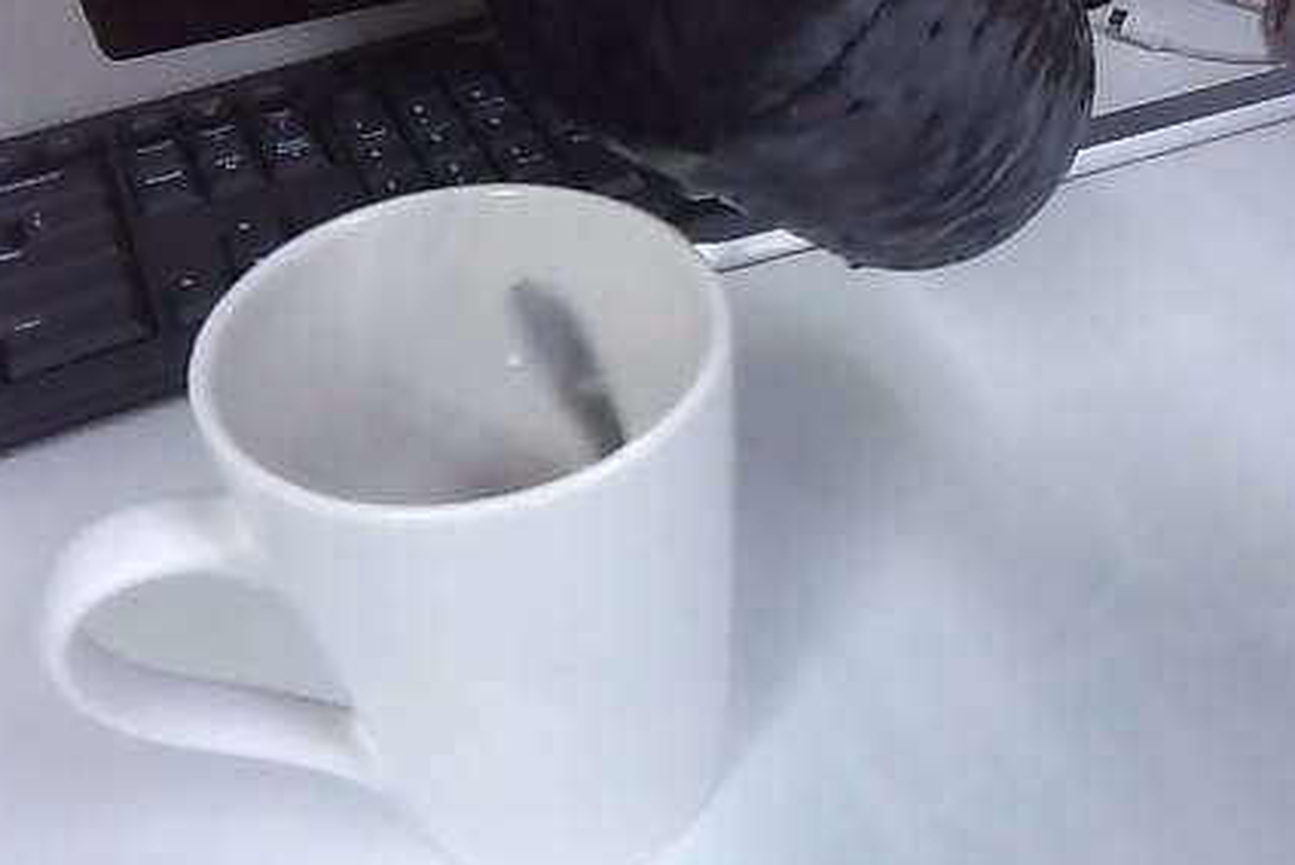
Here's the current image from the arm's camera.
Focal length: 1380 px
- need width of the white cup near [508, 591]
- 9.9 cm
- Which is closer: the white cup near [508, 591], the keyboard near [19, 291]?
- The white cup
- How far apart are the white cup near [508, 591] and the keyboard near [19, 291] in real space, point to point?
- 25.8 cm
